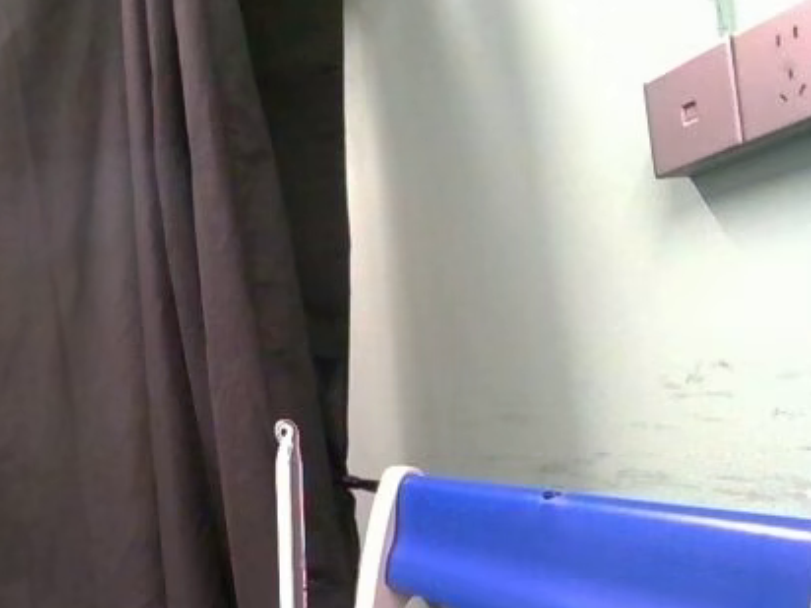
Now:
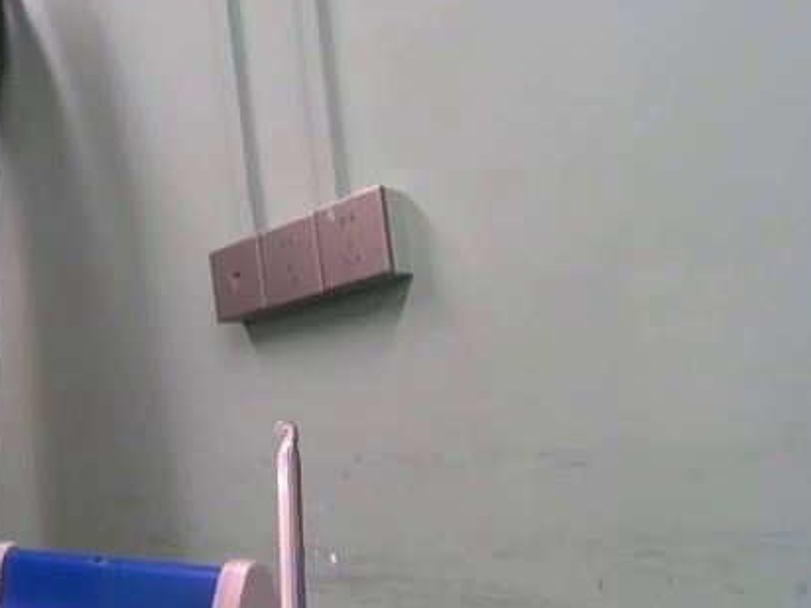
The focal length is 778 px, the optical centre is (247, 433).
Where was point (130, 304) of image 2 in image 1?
[518, 178]
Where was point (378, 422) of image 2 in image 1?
out of view
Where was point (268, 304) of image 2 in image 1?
[746, 136]
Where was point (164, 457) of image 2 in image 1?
[563, 367]
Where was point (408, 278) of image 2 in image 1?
out of view
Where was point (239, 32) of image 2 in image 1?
out of view
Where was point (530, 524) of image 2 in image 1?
out of view
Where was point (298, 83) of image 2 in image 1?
out of view
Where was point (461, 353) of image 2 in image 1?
out of view
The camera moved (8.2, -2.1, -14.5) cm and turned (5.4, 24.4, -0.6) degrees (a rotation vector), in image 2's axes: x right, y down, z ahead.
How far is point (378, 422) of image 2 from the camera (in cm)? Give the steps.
Match in image 1: out of view, so can't triangulate
Depth: about 82.4 cm
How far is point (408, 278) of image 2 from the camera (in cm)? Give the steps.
Match in image 1: out of view, so can't triangulate
Depth: about 78.4 cm
